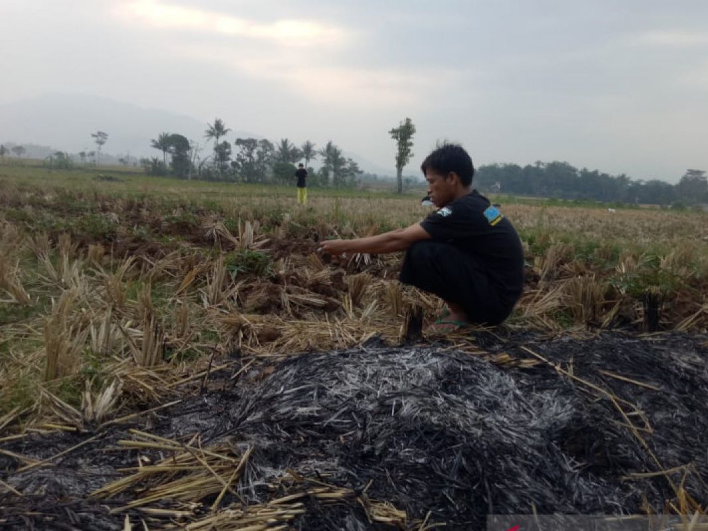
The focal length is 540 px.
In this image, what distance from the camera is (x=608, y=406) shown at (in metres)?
2.59

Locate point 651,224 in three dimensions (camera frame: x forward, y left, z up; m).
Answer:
(16.64, -9.22, 1.29)

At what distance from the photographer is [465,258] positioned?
3.53m

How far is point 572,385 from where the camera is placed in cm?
267

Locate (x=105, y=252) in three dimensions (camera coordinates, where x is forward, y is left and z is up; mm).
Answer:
(6111, 2761, 144)

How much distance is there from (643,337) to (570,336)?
0.53 metres

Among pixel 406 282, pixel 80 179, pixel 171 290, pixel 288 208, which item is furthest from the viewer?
pixel 80 179

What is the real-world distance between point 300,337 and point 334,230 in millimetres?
3555

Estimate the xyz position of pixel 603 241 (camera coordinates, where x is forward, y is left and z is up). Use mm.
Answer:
(8174, -3794, 369)

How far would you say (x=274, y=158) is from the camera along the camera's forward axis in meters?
55.7

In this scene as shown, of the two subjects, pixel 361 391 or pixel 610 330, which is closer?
pixel 361 391

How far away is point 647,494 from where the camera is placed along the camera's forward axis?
2107 millimetres

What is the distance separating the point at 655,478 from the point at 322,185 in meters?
44.9

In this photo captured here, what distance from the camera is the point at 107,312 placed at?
142 inches

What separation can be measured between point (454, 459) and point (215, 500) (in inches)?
35.1

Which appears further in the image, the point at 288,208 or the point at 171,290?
the point at 288,208

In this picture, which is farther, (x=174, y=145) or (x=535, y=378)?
(x=174, y=145)

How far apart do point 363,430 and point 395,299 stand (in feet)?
6.67

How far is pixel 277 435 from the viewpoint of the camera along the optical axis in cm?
224

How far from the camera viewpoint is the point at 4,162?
3466 centimetres

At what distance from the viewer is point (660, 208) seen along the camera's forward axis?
32.3 metres

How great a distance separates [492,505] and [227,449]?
1020mm

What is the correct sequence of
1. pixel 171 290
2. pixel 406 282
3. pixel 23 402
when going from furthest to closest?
pixel 171 290 > pixel 406 282 > pixel 23 402
